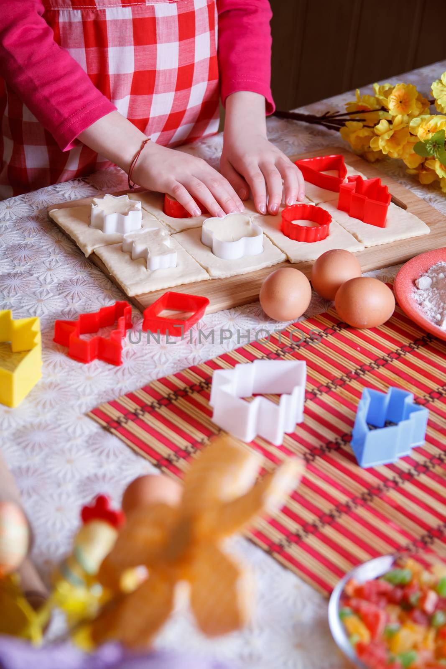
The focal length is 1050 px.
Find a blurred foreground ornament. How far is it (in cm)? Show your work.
Position in the image: (191, 547)
Opposite edges: (103, 642), (261, 459)
Span in pixels = √((261 - 103)² + (642 - 459)²) = 242 px
Real span ≈ 14.1 cm
Distance = focal length × real span / span in pixels = 1050 × 14.1 / 242 = 61.2 cm
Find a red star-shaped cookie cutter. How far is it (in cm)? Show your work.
Position in the image: (93, 326)
Opposite edges: (56, 343), (131, 323)
Span in pixels = √((131 - 56)² + (343 - 323)²) = 78 px
Real span ≈ 7.0 cm
Distance = focal length × real span / span in pixels = 1050 × 7.0 / 78 = 94.2 cm
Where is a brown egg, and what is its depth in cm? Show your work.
Position in the image: (151, 491)
Opposite edges: (122, 497), (182, 486)
Span in pixels = √((182 - 122)² + (497 - 486)²) = 61 px
Real span ≈ 4.2 cm
Distance = focal length × real span / span in pixels = 1050 × 4.2 / 61 = 72.3 cm
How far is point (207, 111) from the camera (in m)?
1.363
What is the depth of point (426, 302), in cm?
101.3
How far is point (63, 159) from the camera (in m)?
1.310
